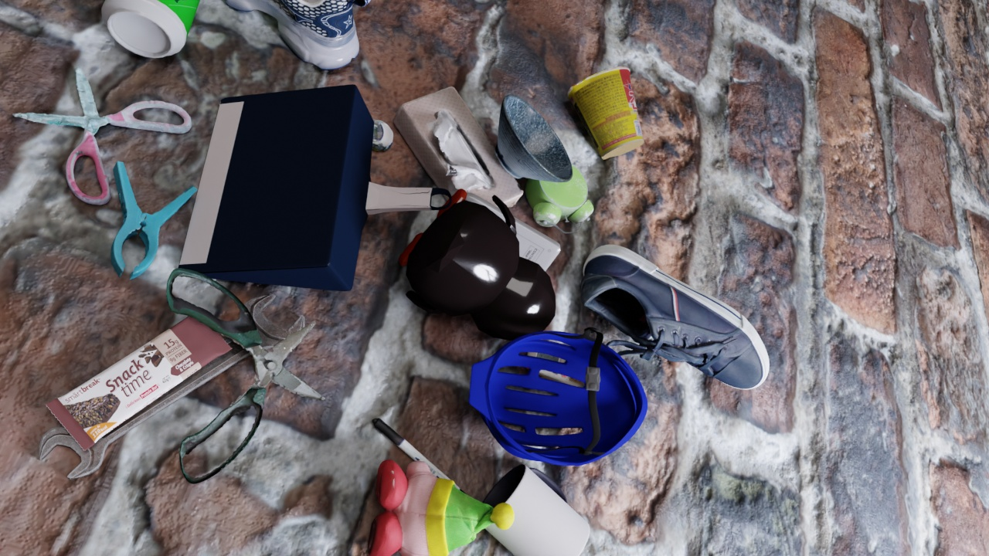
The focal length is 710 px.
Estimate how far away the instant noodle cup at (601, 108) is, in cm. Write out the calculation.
Opposite edges: (596, 73), (620, 155)
True size across the view ≈ 12.8 cm
Apparent size = sqrt((620 - 596)^2 + (155 - 73)^2) = 85 px
Distance = focal length * true size / apparent size = 710 * 12.8 / 85 = 106.9 cm
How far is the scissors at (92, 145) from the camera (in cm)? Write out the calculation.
Opposite edges: (73, 194), (183, 108)
True size across the view ≈ 15.2 cm
Apparent size = sqrt((183 - 73)^2 + (194 - 108)^2) = 140 px
Distance = focal length * true size / apparent size = 710 * 15.2 / 140 = 77.1 cm
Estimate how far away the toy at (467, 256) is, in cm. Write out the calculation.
Opposite edges: (406, 294), (554, 294)
True size across the view ≈ 17.3 cm
Apparent size = 554 - 406 = 148 px
Distance = focal length * true size / apparent size = 710 * 17.3 / 148 = 83.0 cm
